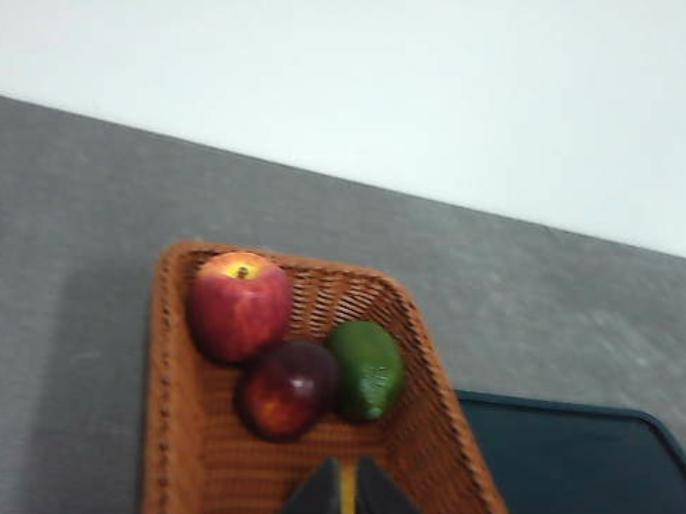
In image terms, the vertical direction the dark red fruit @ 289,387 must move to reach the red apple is up.
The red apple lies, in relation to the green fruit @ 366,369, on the left side of it in the image.
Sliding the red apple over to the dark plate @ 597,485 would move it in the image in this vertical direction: down.
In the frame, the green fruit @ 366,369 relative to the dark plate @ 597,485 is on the left.
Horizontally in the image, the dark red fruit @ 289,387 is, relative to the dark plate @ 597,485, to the left.
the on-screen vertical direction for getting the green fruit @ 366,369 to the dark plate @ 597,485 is down
